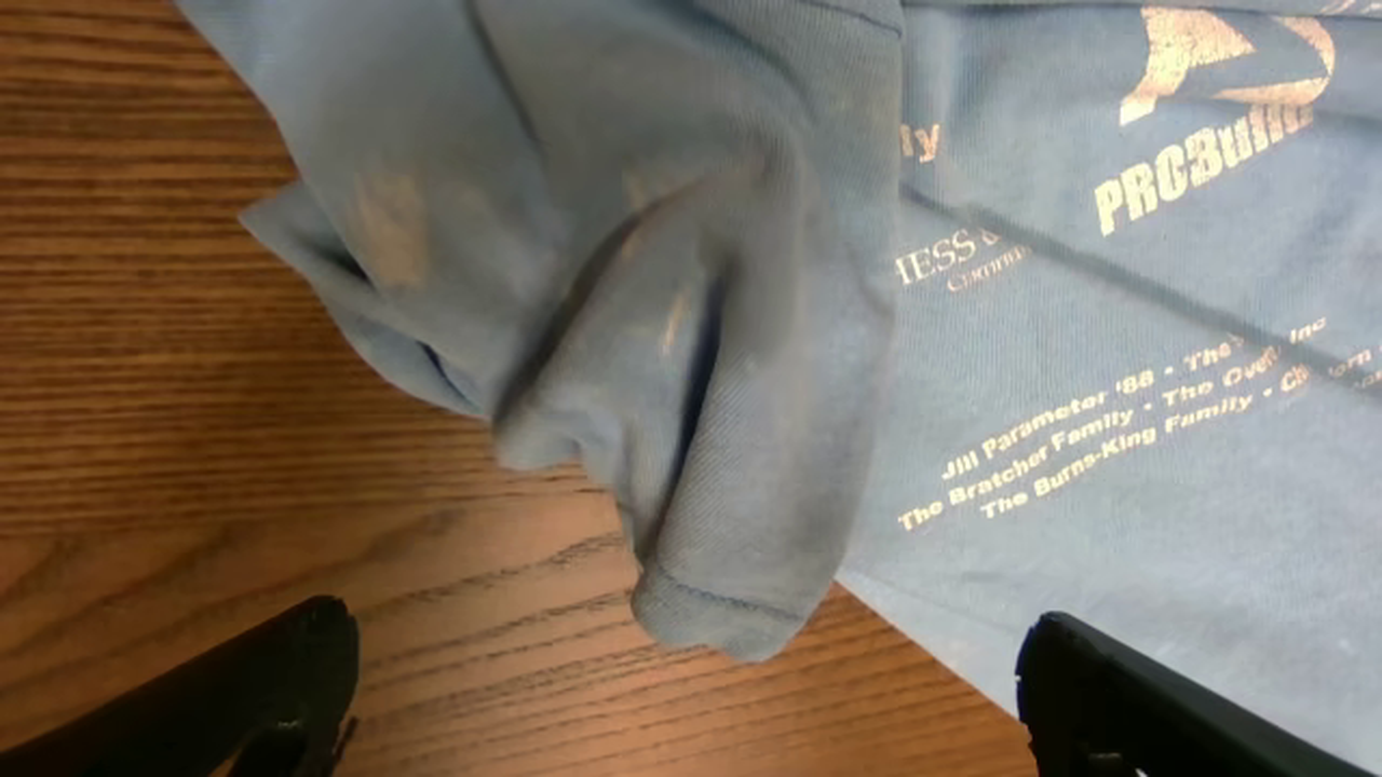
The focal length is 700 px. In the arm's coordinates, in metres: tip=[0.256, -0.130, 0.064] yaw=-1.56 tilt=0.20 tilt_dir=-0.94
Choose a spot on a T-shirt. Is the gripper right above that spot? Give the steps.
T-shirt: pixel (903, 270)
Spot straight below the gripper: (657, 515)
Gap right in the image: about 0.057 m
Gap up in the image: about 0.038 m
Image right, in the arm's axes = (cos(yaw), sin(yaw)) = (cos(-1.56), sin(-1.56)) = (0.011, -1.000)
Image up, in the arm's axes = (-sin(yaw), cos(yaw)) = (1.000, 0.011)
Move = gap right * image right + gap up * image up = 0.057 * (0.011, -1.000) + 0.038 * (1.000, 0.011) = (0.039, -0.057) m
Goal = tip + move = (0.256, -0.130) + (0.039, -0.057) = (0.295, -0.187) m
Length of the move = sqrt(0.039^2 + (-0.057)^2) = 0.069 m
Lined up (within 0.02 m)? 0.069 >= 0.02, so no
